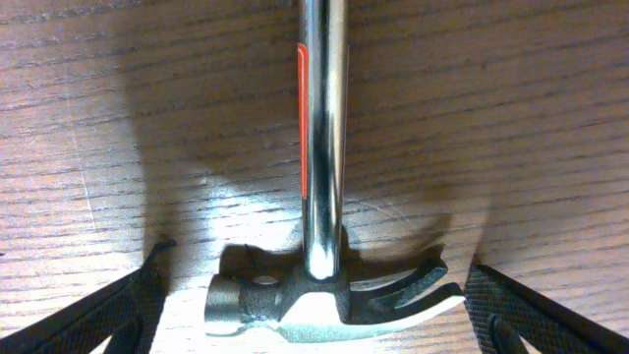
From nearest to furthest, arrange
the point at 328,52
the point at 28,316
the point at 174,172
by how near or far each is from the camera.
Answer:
the point at 328,52
the point at 174,172
the point at 28,316

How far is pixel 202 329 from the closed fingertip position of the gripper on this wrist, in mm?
41

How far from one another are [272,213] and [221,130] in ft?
0.084

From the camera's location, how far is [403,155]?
0.256ft

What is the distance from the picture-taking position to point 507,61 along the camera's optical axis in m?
0.068

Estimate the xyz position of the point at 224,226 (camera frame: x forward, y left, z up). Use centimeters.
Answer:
(8.8, 2.4, -1.4)

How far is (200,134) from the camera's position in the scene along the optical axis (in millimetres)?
77

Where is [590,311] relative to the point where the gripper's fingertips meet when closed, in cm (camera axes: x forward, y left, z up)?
(0.5, -8.8, -0.8)

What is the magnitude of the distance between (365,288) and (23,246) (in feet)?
0.332

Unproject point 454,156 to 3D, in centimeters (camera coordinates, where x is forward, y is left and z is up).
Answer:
(7.8, -3.5, 0.5)

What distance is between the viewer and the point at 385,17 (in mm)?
65

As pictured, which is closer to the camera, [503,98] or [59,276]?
[503,98]

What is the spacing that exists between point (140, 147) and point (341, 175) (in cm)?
5.0

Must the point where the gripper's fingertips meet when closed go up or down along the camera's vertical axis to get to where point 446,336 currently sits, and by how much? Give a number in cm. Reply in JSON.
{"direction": "down", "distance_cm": 1.9}

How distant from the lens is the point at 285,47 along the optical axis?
2.67 inches

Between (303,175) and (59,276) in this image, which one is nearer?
(303,175)

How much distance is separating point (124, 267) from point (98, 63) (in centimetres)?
5.9

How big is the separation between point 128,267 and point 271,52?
0.076 m

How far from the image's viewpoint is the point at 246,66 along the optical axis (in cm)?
7.0

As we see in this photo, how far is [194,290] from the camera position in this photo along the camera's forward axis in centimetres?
9.8

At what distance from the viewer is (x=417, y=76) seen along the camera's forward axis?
7.0 cm

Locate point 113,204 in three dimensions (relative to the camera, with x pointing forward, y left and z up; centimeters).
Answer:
(8.6, 5.4, -0.8)

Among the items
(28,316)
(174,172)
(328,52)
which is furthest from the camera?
(28,316)

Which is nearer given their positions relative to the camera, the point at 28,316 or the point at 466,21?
the point at 466,21

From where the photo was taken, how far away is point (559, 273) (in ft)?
0.306

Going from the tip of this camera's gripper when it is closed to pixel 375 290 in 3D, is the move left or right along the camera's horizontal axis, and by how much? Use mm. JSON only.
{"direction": "right", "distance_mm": 19}

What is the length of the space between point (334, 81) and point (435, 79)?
0.024 m
